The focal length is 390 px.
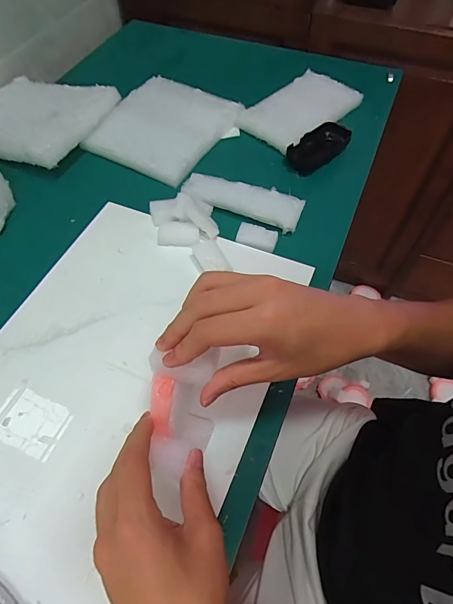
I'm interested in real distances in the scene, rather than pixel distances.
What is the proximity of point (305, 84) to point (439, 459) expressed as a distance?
0.650 meters

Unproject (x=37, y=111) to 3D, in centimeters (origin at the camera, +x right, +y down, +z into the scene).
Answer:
(-30.1, -30.3, 61.7)

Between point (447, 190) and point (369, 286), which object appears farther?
point (369, 286)

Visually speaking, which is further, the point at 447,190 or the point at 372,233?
the point at 372,233

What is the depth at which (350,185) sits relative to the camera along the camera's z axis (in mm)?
606

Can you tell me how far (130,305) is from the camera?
455 millimetres

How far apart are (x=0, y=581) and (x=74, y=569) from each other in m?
0.057

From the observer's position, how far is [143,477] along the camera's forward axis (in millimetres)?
239

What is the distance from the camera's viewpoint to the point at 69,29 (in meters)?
0.865

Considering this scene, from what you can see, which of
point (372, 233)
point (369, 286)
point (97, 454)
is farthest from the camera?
point (369, 286)

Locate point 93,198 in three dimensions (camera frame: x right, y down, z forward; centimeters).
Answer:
(-19.3, -15.1, 56.3)

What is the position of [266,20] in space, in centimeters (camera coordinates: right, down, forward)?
(8.6, -61.1, 83.9)

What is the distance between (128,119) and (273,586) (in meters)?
0.693

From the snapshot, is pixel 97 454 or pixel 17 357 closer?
pixel 97 454

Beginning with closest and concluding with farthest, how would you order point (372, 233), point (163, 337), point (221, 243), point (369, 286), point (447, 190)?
point (163, 337) < point (221, 243) < point (447, 190) < point (372, 233) < point (369, 286)

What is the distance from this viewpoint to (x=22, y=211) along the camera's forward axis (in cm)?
55.1

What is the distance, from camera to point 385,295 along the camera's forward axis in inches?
52.96

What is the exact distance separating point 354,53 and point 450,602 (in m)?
0.920

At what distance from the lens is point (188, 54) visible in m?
0.818

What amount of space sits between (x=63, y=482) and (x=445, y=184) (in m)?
0.966

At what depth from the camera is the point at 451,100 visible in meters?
0.792

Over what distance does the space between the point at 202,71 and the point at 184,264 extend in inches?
21.82

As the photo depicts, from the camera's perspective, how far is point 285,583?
0.448m
